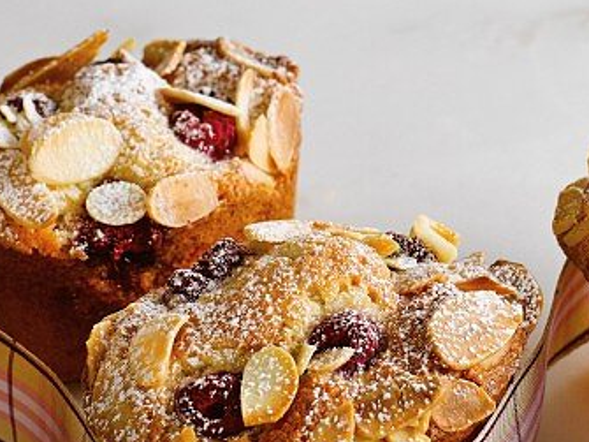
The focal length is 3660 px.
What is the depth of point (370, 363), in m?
0.66
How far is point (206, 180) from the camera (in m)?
0.70
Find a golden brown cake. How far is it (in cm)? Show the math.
Location: (306, 374)
Opposite edges: (97, 432), (538, 309)
Apparent span = √((538 − 97)² + (432 − 309)²) = 458 px
True span ≈ 8.2 cm
Distance = focal length × true span / apparent span = 3660 × 8.2 / 458 = 65.5 cm
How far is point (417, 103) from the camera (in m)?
0.78
